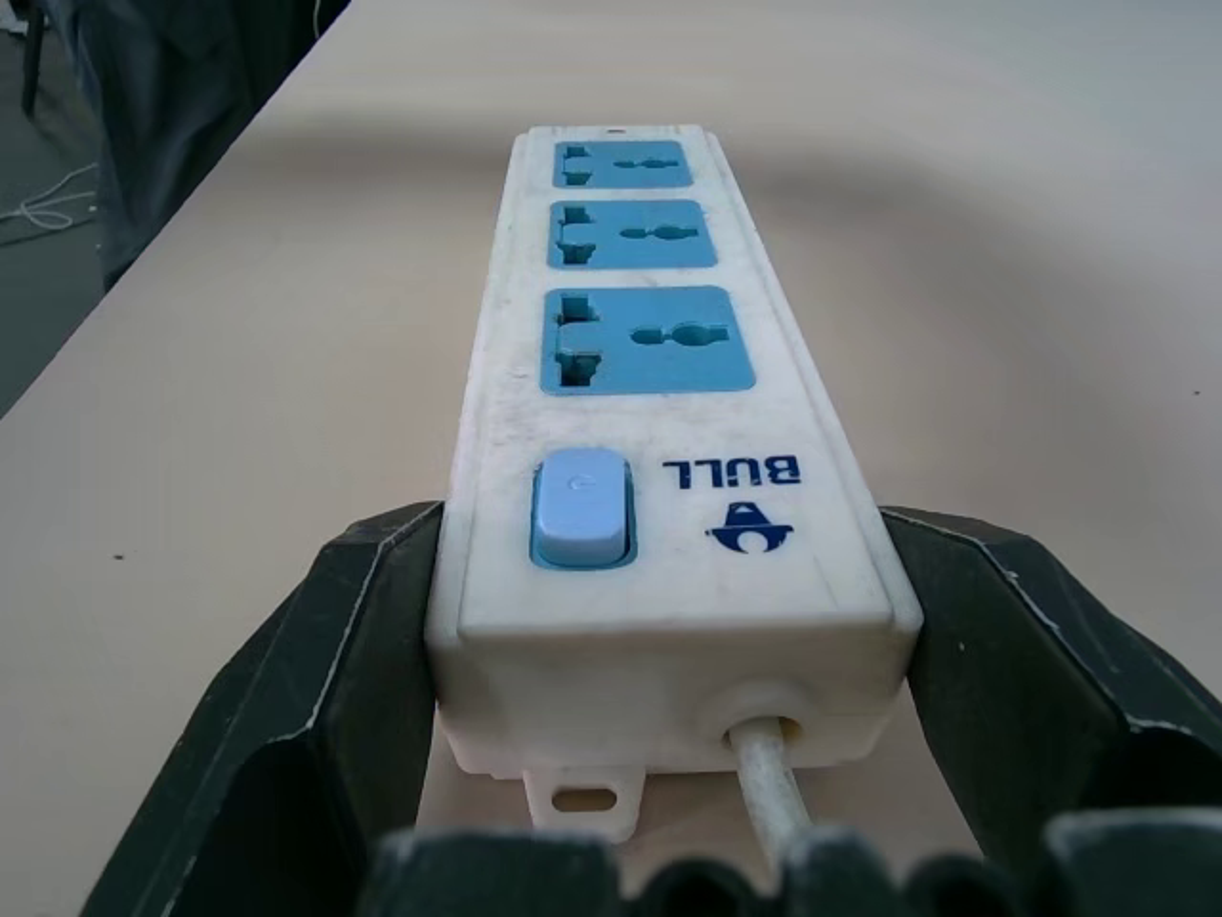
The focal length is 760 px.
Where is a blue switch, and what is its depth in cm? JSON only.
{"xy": [577, 509], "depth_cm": 8.6}
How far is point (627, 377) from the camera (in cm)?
11.1
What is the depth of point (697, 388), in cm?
10.9
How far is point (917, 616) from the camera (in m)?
0.080
